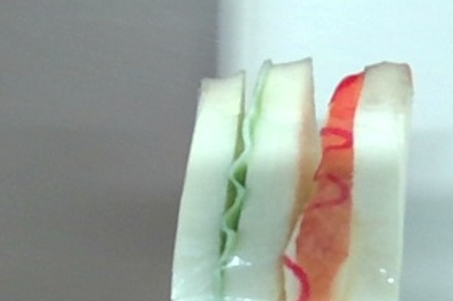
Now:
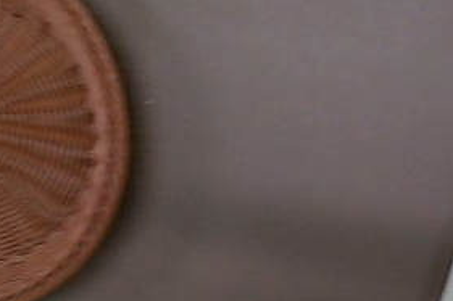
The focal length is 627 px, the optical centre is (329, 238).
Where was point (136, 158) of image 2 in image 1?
out of view
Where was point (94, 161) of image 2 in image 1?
out of view
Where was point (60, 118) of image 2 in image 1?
out of view
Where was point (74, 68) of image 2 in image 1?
out of view
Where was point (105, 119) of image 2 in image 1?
out of view
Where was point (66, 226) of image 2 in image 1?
out of view
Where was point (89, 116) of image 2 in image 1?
out of view
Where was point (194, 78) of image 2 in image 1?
out of view
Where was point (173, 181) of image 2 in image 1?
out of view
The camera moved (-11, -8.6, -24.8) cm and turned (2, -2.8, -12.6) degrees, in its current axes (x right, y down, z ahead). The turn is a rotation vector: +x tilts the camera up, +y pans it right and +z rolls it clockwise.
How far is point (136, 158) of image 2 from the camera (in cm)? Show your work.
Match in image 1: out of view, so can't triangulate
Depth by eye ≈ 50.0 cm
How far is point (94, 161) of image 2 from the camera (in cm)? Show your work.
Match in image 1: out of view, so can't triangulate
Depth by eye ≈ 49.3 cm
